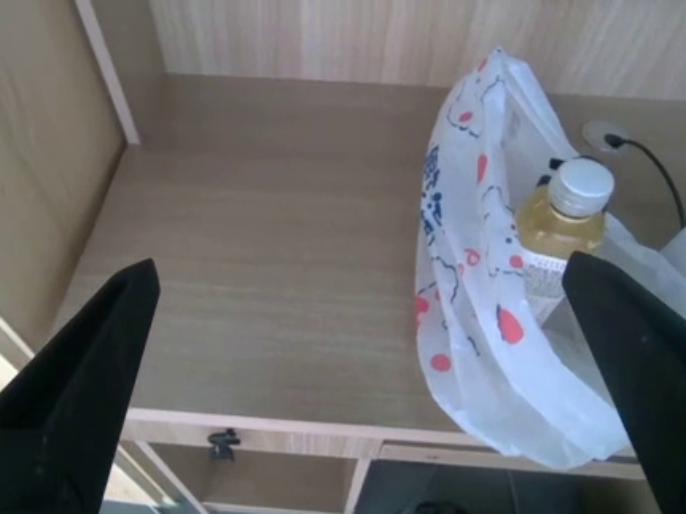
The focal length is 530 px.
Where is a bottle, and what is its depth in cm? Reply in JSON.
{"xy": [559, 217], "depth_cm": 35.9}
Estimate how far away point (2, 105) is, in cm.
40.5
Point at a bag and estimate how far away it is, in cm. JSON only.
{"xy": [510, 373], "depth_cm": 38.0}
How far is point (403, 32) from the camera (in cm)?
60.5
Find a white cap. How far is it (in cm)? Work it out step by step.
Position in the image: (581, 185)
Edge pixels: (566, 216), (593, 162)
Size in the image = sqrt((593 - 566)^2 + (216 - 162)^2) = 60 px
Physical size ≈ 3.9 cm
Distance = focal length * physical size / size in the image = 530 * 3.9 / 60 = 34.5 cm
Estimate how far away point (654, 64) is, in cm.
60.7
